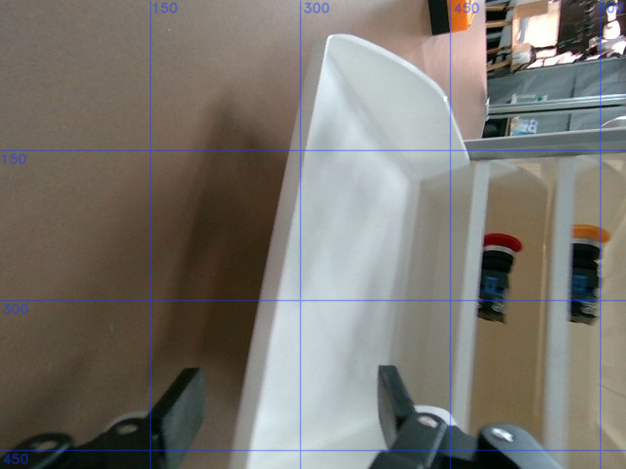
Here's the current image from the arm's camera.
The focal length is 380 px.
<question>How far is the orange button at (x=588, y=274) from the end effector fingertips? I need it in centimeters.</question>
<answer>From the end effector fingertips to the orange button at (x=588, y=274) it is 26.8 cm.</answer>
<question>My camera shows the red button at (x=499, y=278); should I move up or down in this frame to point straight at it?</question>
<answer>Seen from the hand camera, aiming at the red button at (x=499, y=278) calls for a shift up.</answer>
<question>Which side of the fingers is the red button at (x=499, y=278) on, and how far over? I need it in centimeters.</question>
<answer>The lateral move that lines the hand up with the red button at (x=499, y=278) is 17.2 cm to the right.</answer>
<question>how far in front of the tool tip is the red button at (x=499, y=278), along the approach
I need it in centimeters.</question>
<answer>The gripper's remaining advance to be level with the red button at (x=499, y=278) is 17.1 cm.</answer>
